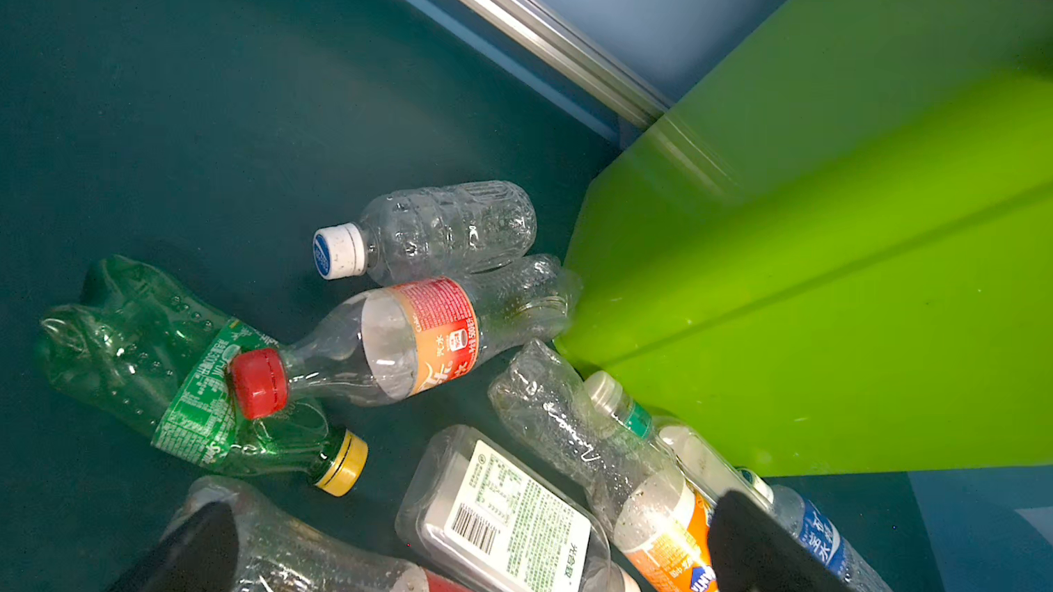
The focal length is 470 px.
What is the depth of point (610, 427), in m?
0.297
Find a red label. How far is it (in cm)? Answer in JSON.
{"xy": [438, 307], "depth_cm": 26.1}
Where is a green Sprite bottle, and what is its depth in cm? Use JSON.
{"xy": [136, 348], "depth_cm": 20.0}
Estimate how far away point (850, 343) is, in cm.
24.1
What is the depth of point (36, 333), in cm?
22.3
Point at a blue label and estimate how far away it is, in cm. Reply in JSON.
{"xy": [818, 536], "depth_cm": 35.5}
